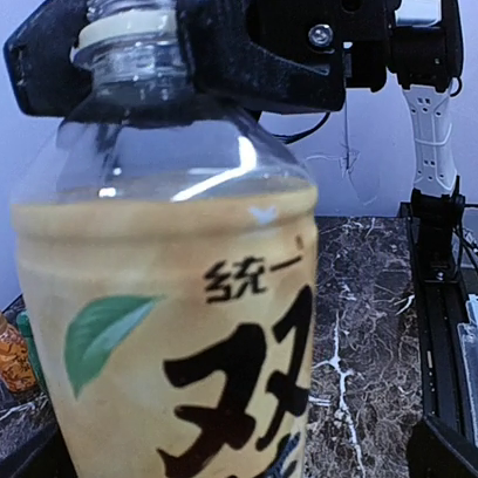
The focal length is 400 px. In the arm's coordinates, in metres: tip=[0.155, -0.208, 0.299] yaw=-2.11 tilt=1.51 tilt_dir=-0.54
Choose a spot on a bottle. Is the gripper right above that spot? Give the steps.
Bottle: pixel (164, 213)
Spot straight below the gripper: (243, 446)
Gap right in the picture ≈ -0.003 m
Gap up in the picture ≈ -0.010 m (as if seen from straight overhead; perspective puts the point's pixel above the landing spot)
Picture right, in the arm's axes = (cos(yaw), sin(yaw)) = (cos(-2.11), sin(-2.11)) = (-0.513, -0.858)
Picture up, in the arm's axes = (-sin(yaw), cos(yaw)) = (0.858, -0.513)
Move = gap right × picture right + gap up × picture up = -0.003 × (-0.513, -0.858) + (-0.010) × (0.858, -0.513) = (-0.007, 0.008) m
Goal = tip + move = (0.155, -0.208) + (-0.007, 0.008) = (0.148, -0.200) m
Distance to move = √((-0.007)² + 0.008²) = 0.011 m
Lined up (within 0.02 m)? 0.011 < 0.02, so yes
